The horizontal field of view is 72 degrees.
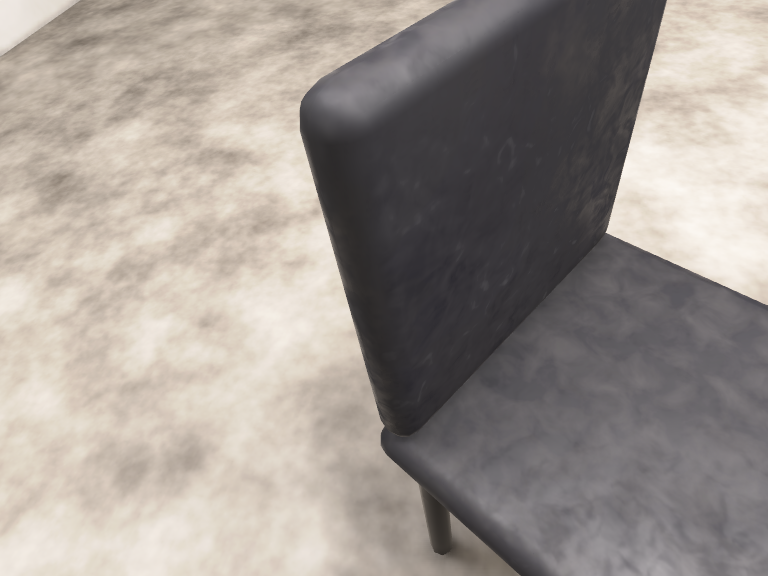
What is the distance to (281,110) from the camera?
2.275 metres

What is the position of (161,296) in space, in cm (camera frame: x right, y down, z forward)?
(-68.6, 2.6, 162.9)

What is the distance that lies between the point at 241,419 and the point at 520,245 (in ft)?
3.109

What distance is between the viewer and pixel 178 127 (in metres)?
2.291

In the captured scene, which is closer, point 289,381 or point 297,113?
point 289,381

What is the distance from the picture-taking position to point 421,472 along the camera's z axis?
0.652m

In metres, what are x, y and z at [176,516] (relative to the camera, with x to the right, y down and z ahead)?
(-0.461, 0.508, 1.174)

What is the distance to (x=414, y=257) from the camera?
0.454 metres

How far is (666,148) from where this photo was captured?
1.789m

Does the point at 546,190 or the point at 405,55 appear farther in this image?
the point at 546,190

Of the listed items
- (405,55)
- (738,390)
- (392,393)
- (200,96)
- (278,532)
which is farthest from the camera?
(200,96)

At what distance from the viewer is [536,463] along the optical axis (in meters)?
0.631

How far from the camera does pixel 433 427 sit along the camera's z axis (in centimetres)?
67.8

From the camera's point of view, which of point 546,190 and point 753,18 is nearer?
point 546,190

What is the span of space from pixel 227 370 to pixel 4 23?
3022 millimetres

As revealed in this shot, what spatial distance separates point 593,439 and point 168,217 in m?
1.668

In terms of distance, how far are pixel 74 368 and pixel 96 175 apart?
38.32 inches

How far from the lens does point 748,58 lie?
208.4 centimetres

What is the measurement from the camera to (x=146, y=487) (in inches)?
48.32

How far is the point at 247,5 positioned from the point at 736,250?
2.896 metres

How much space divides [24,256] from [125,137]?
0.717 m

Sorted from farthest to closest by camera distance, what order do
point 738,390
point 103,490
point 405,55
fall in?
point 103,490 → point 738,390 → point 405,55

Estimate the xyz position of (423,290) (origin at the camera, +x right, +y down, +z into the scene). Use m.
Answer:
(0.037, 0.002, 0.494)
